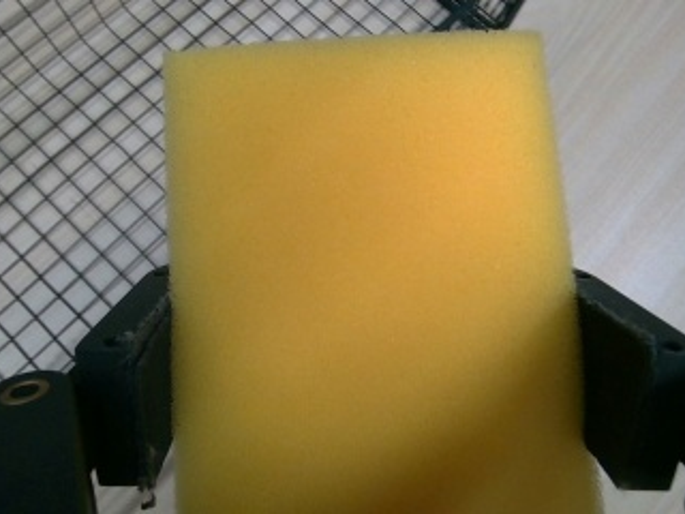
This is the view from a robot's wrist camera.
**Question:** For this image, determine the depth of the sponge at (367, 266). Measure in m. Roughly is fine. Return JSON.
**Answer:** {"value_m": 0.08}

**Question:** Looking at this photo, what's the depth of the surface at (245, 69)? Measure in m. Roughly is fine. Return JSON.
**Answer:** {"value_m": 0.08}

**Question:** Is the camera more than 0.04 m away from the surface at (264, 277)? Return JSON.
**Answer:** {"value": true}

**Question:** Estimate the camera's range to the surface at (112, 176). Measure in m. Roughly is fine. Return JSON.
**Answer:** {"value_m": 0.21}

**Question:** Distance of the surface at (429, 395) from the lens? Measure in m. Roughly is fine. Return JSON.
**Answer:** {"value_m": 0.08}

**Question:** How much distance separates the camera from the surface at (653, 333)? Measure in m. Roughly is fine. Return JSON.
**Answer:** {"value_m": 0.07}

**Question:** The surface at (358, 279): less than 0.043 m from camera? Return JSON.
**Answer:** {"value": false}

